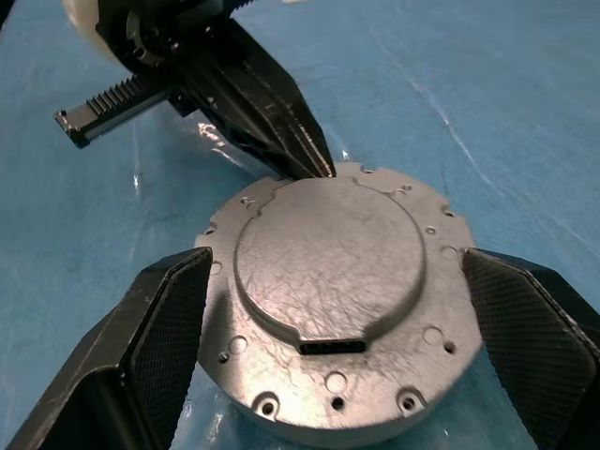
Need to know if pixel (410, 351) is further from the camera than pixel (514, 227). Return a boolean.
false
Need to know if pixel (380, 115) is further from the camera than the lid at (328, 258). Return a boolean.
true
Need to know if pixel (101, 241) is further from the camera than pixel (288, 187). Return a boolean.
true
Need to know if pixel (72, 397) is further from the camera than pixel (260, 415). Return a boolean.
false
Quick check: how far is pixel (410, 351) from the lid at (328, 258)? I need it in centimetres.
3.2 cm
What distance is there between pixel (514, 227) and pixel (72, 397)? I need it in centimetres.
16.4 cm
